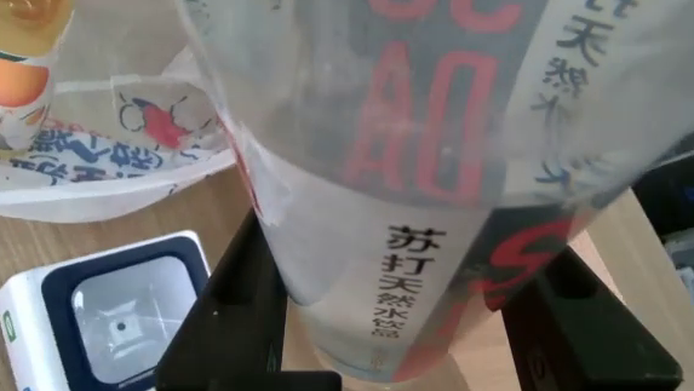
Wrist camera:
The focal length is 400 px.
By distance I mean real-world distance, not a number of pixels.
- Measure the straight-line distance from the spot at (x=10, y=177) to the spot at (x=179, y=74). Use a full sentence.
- From the spot at (x=10, y=177) to the spot at (x=179, y=74) it is 8.1 inches.
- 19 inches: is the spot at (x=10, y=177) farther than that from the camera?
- no
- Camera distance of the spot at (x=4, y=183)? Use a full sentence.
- In this image, the depth of the spot at (x=4, y=183) is roughly 9.2 inches.
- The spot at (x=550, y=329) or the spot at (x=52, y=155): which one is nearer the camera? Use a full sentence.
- Looking at the spot at (x=550, y=329) and the spot at (x=52, y=155), the camera sits closer to the spot at (x=550, y=329).
